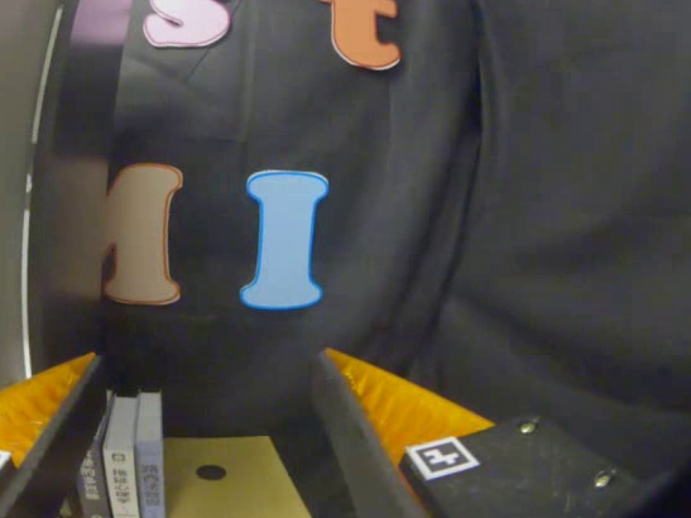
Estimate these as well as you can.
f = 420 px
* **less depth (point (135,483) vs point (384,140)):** Point (135,483).
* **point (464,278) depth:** 96.4 cm.
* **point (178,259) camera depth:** 75.8 cm.
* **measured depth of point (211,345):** 81.9 cm.
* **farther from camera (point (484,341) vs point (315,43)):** Point (484,341).
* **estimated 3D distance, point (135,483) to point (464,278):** 81.8 cm.
